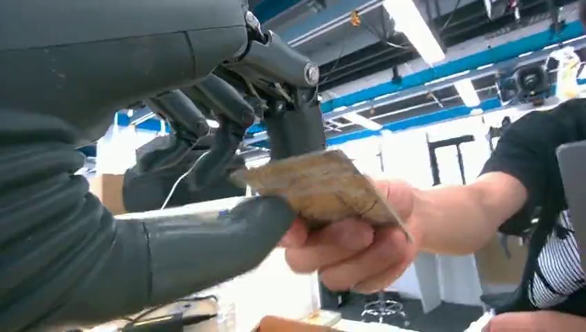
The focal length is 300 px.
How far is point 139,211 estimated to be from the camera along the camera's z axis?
0.687 m

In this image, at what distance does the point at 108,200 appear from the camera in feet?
2.503
